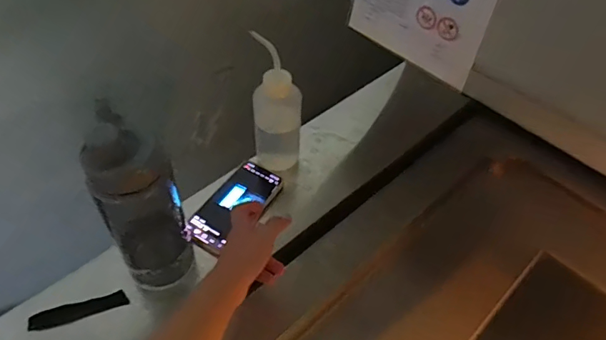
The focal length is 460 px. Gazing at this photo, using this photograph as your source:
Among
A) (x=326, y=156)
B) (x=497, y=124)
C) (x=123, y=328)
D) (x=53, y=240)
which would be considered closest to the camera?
(x=123, y=328)

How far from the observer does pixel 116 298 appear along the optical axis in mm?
604

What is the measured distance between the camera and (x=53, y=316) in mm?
586

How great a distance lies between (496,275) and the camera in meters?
0.908

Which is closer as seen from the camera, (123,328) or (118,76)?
(123,328)

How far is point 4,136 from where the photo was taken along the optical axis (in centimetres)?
127.9

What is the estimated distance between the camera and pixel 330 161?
0.808 meters

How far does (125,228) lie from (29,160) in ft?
3.165

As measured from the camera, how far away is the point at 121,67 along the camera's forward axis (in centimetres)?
139.8

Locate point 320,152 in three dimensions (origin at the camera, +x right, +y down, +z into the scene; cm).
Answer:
(3.0, -3.0, 80.5)

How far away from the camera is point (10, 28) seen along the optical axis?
3.830ft

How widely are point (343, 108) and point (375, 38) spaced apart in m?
0.185

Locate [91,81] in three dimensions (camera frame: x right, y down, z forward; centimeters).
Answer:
(-63.0, -26.3, 138.3)

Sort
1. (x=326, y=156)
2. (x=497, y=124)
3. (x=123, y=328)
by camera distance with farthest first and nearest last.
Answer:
(x=497, y=124)
(x=326, y=156)
(x=123, y=328)

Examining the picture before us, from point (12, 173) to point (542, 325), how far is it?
139.4 centimetres

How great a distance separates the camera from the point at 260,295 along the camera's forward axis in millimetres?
648

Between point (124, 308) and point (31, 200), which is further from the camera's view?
point (31, 200)

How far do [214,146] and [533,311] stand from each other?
1084 millimetres

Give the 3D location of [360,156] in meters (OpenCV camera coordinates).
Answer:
(0.128, -0.029, 1.032)

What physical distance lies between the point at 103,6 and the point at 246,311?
1030mm

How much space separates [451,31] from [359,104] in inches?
11.21

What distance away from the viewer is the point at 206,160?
158.4cm

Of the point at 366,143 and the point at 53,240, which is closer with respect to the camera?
the point at 366,143
